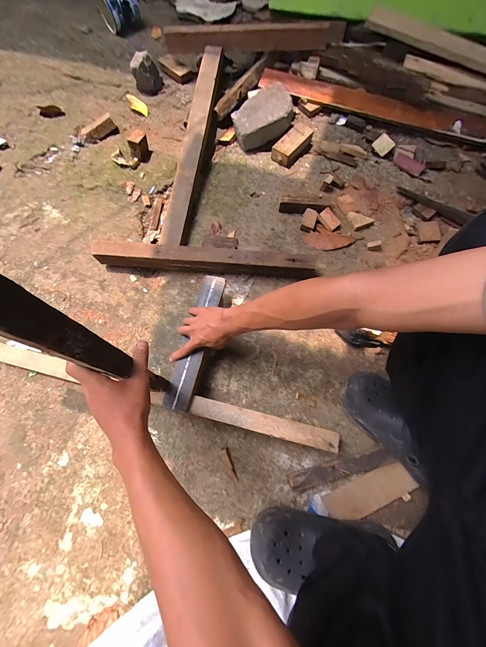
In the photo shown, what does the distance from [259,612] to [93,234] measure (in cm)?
87.2

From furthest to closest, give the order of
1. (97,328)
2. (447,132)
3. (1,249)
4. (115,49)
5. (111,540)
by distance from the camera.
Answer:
1. (115,49)
2. (447,132)
3. (1,249)
4. (97,328)
5. (111,540)

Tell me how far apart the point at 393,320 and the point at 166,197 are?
804 mm

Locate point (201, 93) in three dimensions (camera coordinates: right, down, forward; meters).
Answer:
(-0.133, -0.733, 0.842)

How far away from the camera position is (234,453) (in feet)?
1.891

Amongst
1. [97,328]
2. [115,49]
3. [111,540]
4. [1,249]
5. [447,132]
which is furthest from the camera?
[115,49]

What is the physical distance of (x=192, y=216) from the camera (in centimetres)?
79.6

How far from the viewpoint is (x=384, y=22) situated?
857mm

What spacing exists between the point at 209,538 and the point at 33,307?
251 mm

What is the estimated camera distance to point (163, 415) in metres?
0.601

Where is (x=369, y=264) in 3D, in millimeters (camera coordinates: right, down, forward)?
(353, -167, 739)

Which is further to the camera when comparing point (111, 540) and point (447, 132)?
point (447, 132)

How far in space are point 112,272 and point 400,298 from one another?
2.295ft

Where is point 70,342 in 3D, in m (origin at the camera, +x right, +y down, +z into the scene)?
(-0.162, 0.018, 0.248)

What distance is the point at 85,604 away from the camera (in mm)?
493

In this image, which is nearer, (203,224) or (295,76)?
(203,224)

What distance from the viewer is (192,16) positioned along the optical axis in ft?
3.515

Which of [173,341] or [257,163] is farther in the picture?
[257,163]

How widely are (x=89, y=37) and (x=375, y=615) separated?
1822 millimetres

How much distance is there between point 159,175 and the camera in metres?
0.858

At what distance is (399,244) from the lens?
769mm

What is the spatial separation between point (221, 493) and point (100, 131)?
44.50 inches

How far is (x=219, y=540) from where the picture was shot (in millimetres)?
250
